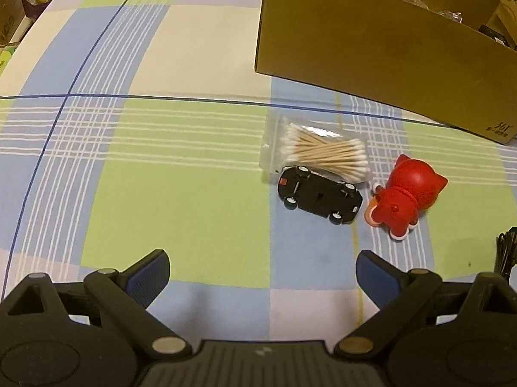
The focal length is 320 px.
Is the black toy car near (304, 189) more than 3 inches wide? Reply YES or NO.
NO

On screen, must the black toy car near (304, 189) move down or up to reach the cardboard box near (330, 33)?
up

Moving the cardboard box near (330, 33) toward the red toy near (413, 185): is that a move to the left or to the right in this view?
right

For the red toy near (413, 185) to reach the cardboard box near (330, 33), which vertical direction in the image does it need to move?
up

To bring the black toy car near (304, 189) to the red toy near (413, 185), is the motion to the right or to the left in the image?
right

